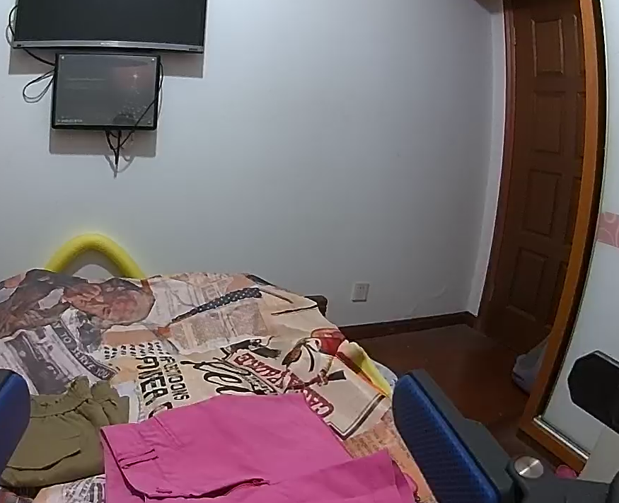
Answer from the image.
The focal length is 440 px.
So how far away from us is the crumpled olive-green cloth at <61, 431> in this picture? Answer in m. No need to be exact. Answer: 0.5 metres
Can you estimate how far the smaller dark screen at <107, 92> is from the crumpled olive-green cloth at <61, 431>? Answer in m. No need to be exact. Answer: 1.3 metres
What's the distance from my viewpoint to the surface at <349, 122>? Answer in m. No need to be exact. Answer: 1.9 metres
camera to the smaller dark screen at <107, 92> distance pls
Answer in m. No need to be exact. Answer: 1.4 metres
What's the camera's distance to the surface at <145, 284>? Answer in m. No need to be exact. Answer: 1.0 metres
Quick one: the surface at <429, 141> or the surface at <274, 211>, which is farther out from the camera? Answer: The surface at <429, 141>
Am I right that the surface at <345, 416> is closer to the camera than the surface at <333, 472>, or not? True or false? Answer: False
